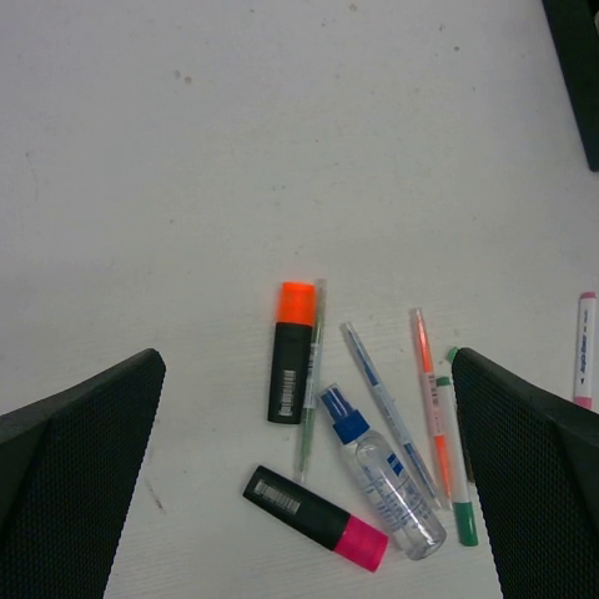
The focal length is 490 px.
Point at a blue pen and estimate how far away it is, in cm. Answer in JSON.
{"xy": [386, 404], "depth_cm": 36.3}
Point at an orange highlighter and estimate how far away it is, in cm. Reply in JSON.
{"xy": [418, 327], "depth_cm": 38.5}
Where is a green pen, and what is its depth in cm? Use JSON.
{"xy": [308, 414], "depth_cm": 35.2}
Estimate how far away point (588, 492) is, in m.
0.074
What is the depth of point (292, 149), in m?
0.412
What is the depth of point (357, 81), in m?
0.440
